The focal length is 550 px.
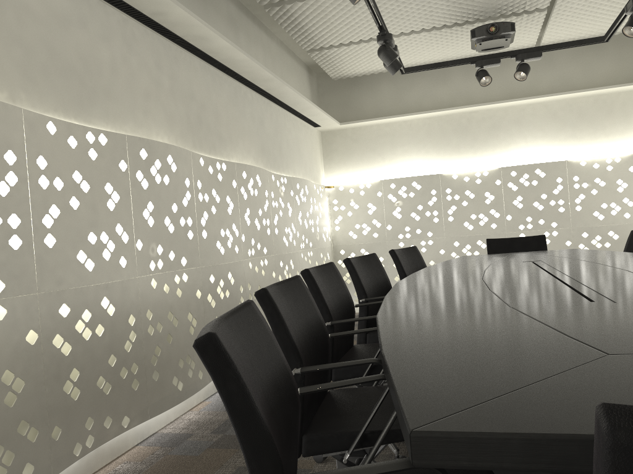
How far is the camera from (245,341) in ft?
3.31

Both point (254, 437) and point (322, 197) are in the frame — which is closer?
point (254, 437)

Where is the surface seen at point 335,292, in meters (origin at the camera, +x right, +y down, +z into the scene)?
(0.08, 0.24, 2.38)

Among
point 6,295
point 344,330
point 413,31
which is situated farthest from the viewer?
point 413,31

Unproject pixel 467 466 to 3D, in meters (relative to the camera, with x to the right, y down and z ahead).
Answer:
(0.16, 0.25, 0.59)

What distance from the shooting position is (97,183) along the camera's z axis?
228 cm

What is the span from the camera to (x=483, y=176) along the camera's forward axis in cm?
549

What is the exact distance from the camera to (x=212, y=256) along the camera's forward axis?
3.19 metres

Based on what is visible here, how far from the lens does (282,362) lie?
3.77 ft

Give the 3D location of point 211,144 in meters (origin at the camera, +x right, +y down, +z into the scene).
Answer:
(-0.66, -0.58, 3.44)

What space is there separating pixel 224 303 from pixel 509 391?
2.72 meters

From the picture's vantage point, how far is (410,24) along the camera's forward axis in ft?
14.3

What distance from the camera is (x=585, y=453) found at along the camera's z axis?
1.84 feet

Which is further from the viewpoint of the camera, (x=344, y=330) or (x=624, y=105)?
(x=624, y=105)

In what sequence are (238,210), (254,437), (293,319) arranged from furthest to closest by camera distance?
1. (238,210)
2. (293,319)
3. (254,437)

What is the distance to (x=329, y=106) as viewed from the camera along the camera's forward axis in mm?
6044

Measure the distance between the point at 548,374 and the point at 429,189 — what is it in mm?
4950

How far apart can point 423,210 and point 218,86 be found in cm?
278

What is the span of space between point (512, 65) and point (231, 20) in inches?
120

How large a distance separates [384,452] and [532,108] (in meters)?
4.35

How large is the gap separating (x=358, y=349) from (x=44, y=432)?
4.02 feet

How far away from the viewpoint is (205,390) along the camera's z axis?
3.14 meters

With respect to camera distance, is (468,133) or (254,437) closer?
(254,437)
